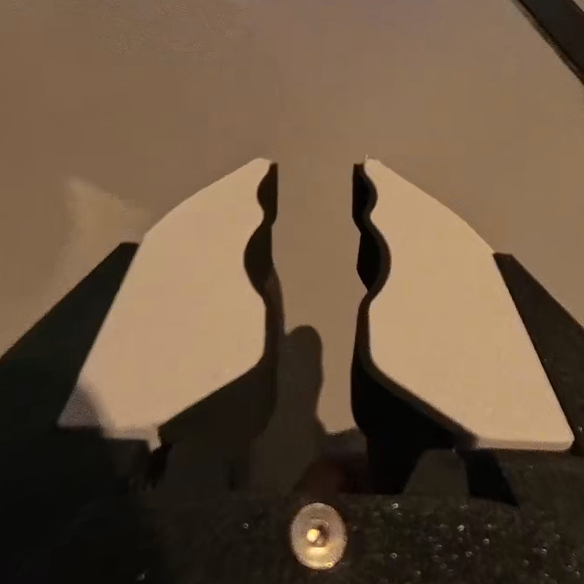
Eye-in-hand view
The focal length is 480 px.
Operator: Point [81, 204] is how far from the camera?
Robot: 18.8 centimetres
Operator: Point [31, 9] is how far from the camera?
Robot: 21.7 centimetres
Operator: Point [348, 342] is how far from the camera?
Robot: 20.2 centimetres
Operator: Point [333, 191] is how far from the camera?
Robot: 23.3 centimetres
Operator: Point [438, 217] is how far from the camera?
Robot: 10.3 centimetres
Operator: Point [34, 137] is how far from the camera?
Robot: 19.2 centimetres
